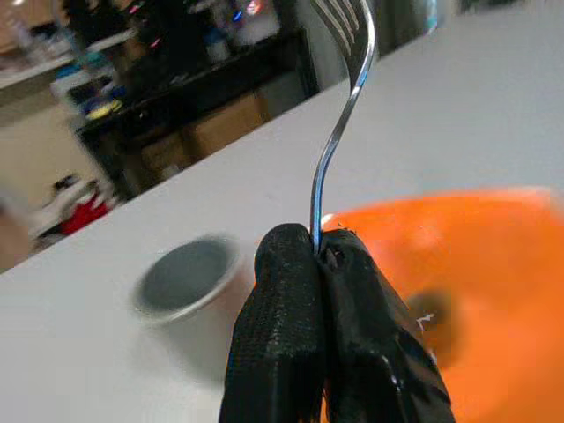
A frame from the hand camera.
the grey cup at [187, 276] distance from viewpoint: 26.9 cm
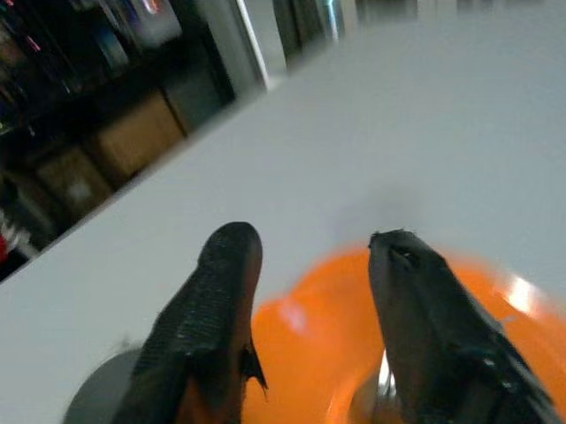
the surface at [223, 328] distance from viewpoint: 6.1 cm
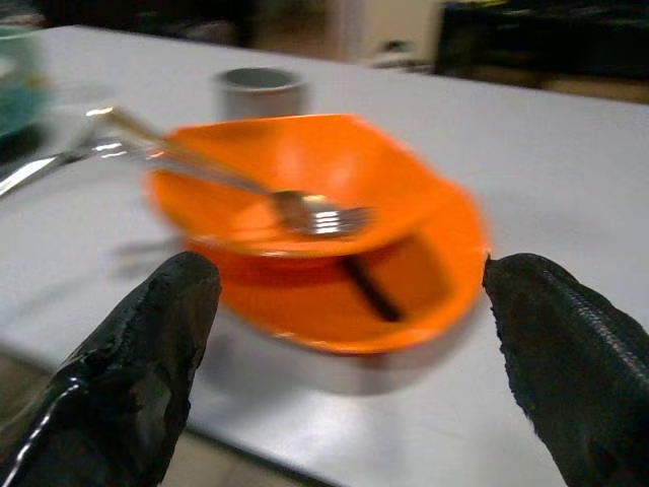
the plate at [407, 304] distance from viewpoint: 24.4 cm
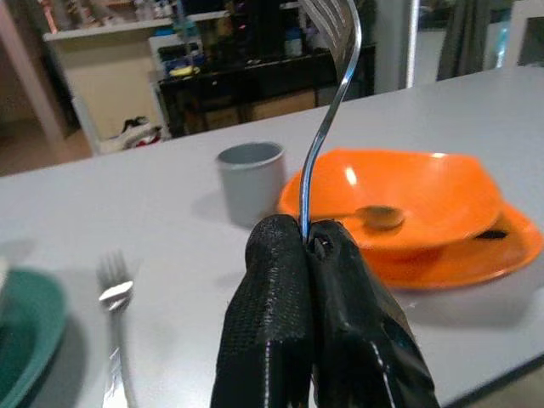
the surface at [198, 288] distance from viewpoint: 30.1 cm
